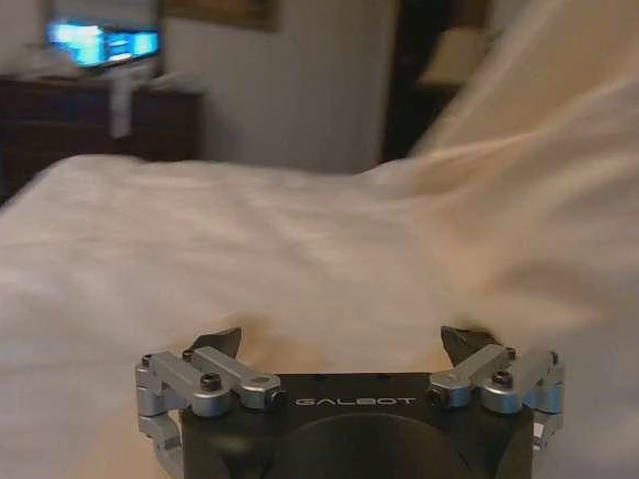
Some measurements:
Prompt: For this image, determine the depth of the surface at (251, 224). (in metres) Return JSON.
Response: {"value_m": 0.81}

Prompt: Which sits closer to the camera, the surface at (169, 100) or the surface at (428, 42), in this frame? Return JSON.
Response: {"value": "surface at (169, 100)"}

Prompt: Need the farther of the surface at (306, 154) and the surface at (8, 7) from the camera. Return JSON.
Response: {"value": "surface at (306, 154)"}

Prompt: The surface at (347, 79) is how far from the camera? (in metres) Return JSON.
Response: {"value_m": 3.62}

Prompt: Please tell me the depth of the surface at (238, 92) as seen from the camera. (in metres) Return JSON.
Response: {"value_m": 3.34}

